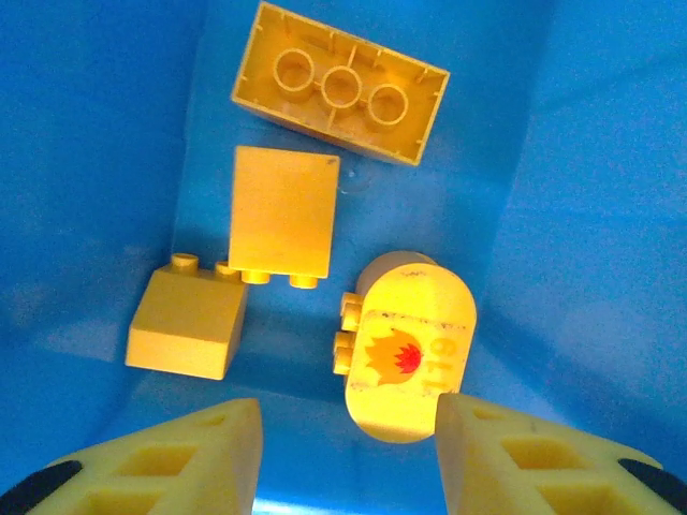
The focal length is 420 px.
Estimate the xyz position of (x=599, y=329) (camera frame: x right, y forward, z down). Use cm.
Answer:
(6.4, 10.5, 1.8)

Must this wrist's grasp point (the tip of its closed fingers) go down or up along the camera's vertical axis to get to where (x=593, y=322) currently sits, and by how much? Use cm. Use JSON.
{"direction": "up", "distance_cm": 1.9}

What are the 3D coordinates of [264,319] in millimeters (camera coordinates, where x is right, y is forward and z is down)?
(-32, 167, 24)

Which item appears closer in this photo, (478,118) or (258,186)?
(258,186)

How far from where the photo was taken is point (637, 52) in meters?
0.110

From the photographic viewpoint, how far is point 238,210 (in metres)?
0.129

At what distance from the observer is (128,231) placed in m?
0.132

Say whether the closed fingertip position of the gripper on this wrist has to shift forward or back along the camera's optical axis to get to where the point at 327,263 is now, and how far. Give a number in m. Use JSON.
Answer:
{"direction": "forward", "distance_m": 0.041}

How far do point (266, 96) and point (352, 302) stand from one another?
0.245 ft

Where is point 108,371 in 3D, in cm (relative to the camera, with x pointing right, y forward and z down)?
(-7.6, 13.5, 3.7)

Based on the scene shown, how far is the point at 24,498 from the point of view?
2.19 inches

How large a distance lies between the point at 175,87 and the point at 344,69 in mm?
59

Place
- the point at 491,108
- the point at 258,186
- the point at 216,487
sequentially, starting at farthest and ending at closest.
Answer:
1. the point at 491,108
2. the point at 258,186
3. the point at 216,487

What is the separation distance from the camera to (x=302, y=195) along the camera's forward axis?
129 millimetres

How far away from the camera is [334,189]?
5.12 inches

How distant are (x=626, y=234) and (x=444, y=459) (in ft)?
0.229

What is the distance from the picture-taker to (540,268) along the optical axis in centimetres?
13.6

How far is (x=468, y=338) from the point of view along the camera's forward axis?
140 mm

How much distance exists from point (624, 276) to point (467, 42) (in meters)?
0.104

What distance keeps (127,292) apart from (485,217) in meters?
0.133

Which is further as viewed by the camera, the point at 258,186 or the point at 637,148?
the point at 258,186

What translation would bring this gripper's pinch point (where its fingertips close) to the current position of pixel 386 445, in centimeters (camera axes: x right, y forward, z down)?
(1.5, 6.2, 3.5)

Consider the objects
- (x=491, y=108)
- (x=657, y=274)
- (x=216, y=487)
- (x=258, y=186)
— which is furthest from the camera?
(x=491, y=108)

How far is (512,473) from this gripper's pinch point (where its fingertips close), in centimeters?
4.1

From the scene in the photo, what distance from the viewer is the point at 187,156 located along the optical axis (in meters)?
0.157

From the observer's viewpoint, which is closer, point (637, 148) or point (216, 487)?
point (216, 487)

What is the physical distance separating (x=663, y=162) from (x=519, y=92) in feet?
0.249
